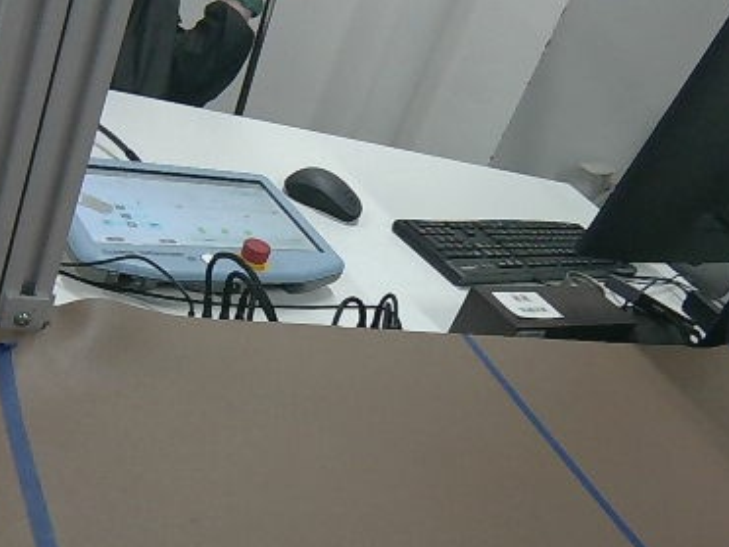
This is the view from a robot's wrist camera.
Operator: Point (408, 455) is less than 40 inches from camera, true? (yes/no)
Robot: Yes
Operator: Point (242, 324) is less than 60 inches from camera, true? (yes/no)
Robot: Yes
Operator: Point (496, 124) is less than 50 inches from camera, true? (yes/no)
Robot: No
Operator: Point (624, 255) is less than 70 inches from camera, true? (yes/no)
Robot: Yes
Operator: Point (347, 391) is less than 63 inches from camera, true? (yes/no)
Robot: Yes
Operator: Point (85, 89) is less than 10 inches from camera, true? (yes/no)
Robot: No
